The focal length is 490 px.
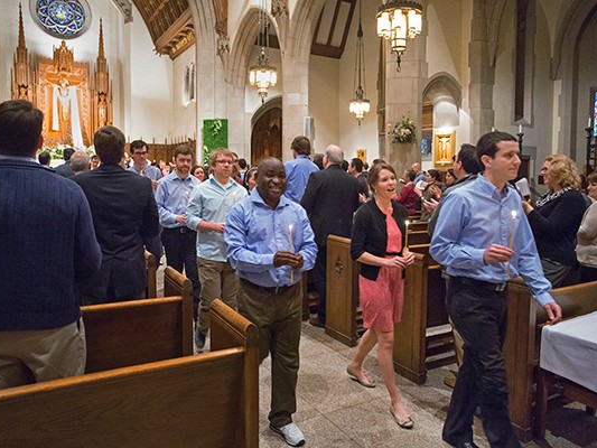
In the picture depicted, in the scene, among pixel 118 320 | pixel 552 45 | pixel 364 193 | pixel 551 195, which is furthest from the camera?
pixel 552 45

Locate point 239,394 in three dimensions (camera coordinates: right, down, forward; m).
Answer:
(-0.23, 0.65, 1.87)

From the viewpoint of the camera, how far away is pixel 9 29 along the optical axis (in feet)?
56.3

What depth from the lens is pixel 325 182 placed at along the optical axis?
15.9 ft

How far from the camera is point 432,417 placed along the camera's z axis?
320 centimetres

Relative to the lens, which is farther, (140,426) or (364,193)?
(364,193)

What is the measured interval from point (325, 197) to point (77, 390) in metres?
3.61

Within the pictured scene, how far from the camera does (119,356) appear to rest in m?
2.46

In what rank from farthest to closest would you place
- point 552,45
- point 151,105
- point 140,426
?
point 151,105 > point 552,45 > point 140,426

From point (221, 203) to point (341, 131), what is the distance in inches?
503

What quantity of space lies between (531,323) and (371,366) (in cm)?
145

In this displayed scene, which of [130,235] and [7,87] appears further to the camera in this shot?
[7,87]

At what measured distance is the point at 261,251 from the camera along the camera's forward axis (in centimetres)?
276

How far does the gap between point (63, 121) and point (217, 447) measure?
1834cm

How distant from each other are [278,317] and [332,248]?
2.03 metres

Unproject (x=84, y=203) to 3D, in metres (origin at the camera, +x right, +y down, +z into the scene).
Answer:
(-0.82, -0.08, 1.87)

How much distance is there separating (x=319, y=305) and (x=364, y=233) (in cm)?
194

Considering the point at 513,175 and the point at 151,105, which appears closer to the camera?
the point at 513,175

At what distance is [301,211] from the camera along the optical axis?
2948 millimetres

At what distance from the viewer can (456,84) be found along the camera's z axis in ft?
37.7

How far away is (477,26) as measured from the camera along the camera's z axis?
1118cm

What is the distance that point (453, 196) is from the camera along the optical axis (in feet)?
8.46

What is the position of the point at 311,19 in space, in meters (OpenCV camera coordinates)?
(0.31, -4.71, 11.39)
